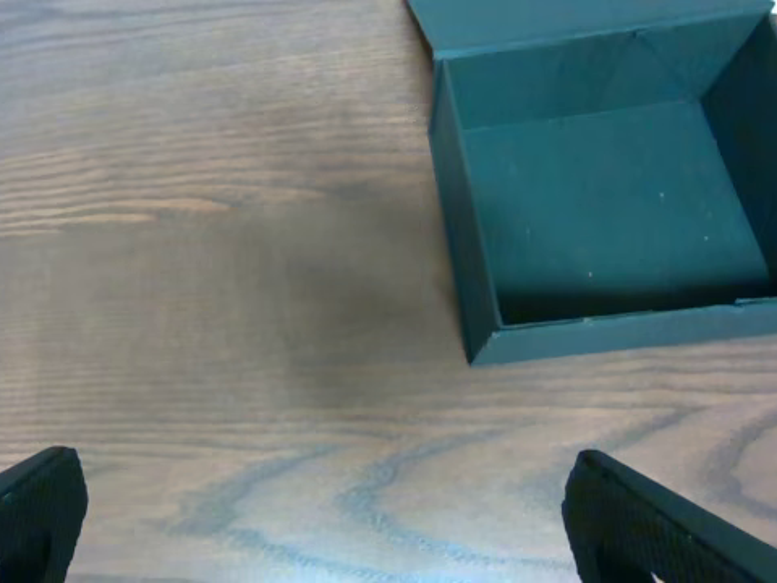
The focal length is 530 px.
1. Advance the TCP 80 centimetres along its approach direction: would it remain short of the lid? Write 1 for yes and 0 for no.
0
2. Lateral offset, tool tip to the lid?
11.9 centimetres to the right
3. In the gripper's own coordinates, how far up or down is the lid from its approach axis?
8.0 centimetres up
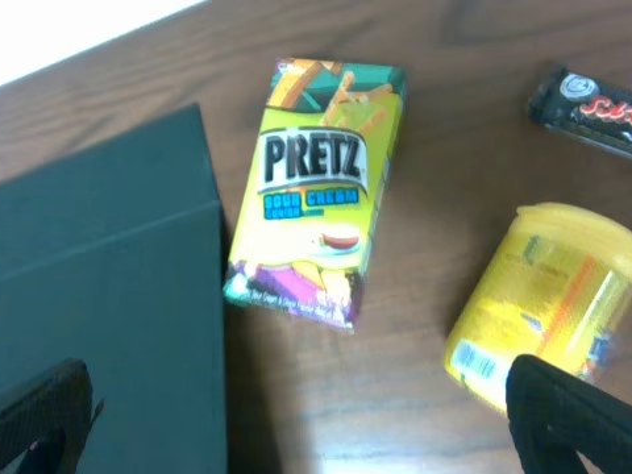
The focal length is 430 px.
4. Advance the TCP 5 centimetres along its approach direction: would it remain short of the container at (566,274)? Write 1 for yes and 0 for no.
1
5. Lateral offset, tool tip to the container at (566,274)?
11.3 centimetres to the right
